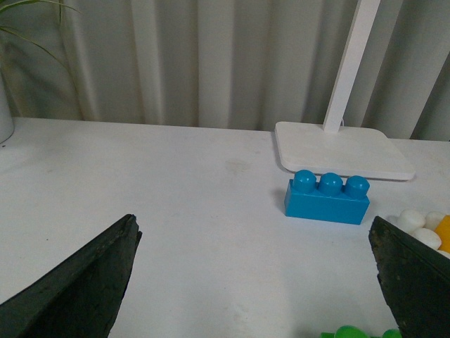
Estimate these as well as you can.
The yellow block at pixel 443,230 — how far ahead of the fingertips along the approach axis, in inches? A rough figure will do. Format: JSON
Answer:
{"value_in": 6}
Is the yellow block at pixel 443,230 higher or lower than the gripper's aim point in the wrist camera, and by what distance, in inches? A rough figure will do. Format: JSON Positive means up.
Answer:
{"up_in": -6}
